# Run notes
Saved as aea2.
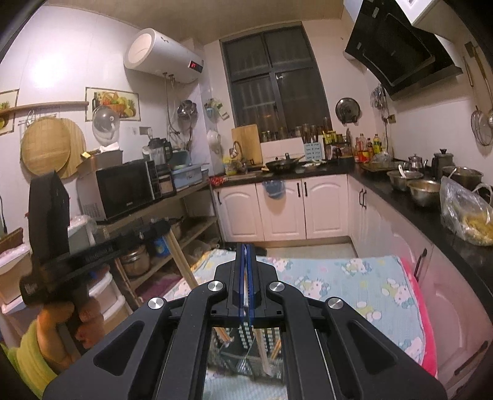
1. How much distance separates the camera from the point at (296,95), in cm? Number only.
193.7
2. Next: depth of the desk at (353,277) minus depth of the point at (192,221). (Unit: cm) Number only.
-131.1
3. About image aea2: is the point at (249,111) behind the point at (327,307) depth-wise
yes
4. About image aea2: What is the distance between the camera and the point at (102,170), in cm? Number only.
76.1
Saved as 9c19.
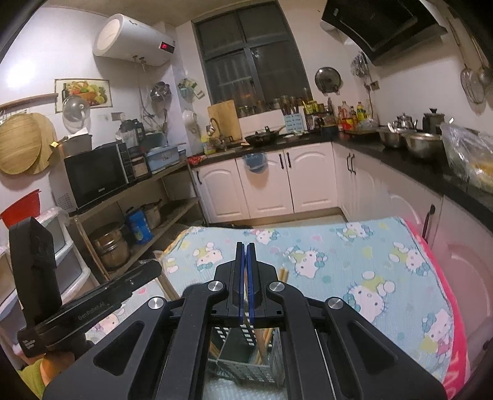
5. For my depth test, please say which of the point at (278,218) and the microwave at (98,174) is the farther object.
point at (278,218)
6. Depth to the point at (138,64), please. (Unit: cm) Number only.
134.0
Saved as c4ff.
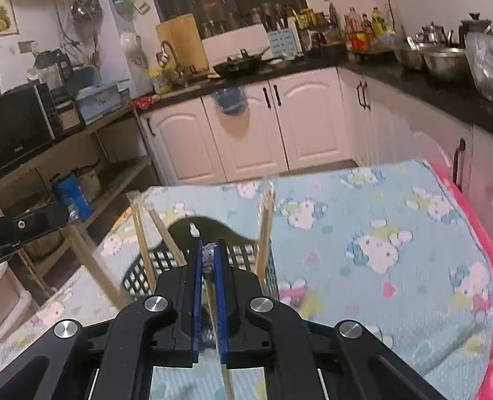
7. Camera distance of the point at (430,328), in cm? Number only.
26.9
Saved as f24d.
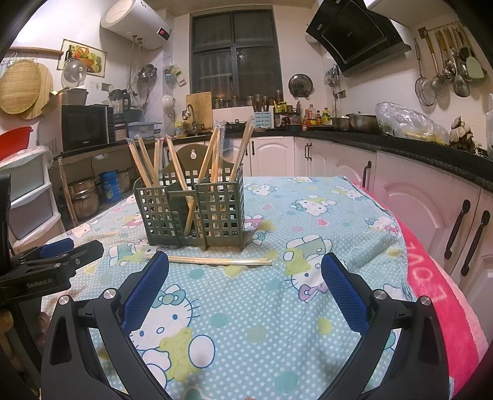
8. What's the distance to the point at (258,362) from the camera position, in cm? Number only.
12.0
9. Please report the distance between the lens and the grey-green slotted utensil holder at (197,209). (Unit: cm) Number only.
28.4
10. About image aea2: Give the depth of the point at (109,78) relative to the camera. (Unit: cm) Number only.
99.3
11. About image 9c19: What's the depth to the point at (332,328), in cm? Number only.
5.3
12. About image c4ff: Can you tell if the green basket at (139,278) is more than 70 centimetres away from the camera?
no
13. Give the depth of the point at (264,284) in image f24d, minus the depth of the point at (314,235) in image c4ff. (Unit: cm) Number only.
-28.4
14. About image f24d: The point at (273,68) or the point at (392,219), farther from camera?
point at (273,68)
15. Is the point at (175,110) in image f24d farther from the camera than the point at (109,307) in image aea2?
yes
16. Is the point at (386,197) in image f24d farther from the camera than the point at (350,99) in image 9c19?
no
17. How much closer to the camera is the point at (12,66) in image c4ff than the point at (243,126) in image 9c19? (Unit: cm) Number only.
92.7
